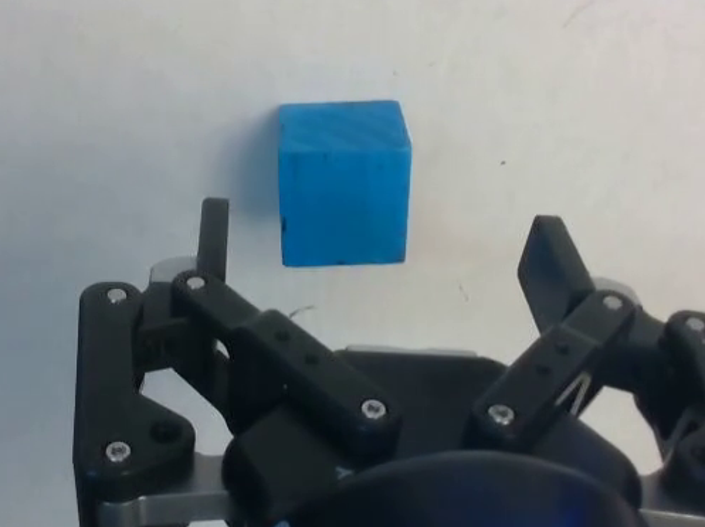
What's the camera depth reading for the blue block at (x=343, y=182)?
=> 0.323 m
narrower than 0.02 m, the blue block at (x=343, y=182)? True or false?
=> False
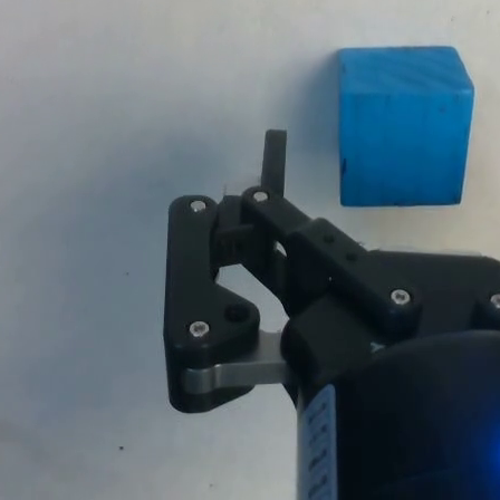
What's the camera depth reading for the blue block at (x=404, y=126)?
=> 0.256 m
